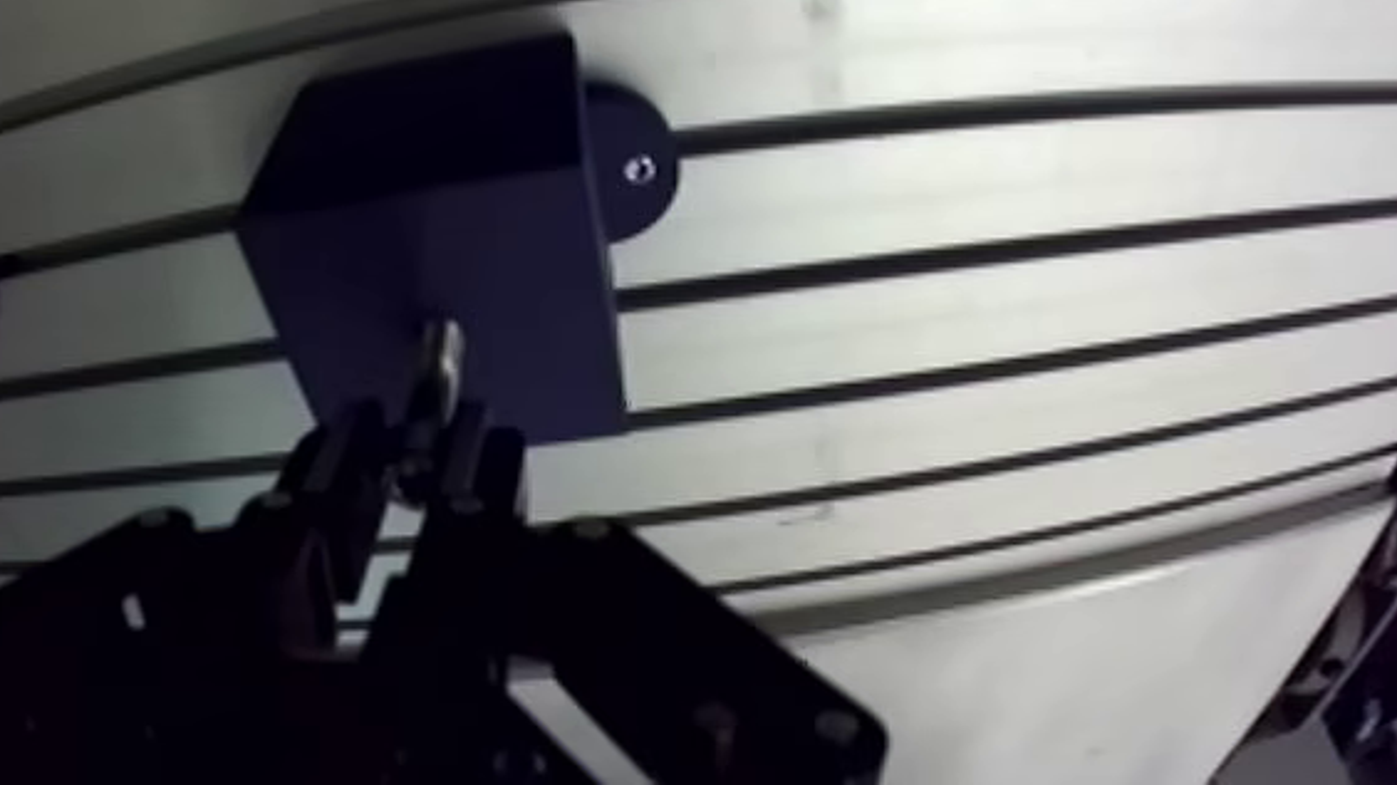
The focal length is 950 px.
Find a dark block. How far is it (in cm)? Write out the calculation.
Position in the image: (419, 206)
Edges: (258, 285), (601, 231)
Span in the image = √((601 − 258)² + (285 − 231)²) = 347 px
Physical span ≈ 7.4 cm
Distance = focal length × physical span / span in the image = 950 × 7.4 / 347 = 20.3 cm
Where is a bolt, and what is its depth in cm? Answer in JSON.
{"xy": [640, 169], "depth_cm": 25.0}
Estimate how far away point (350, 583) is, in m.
0.149
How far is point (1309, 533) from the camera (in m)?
0.370
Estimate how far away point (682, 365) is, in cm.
30.7
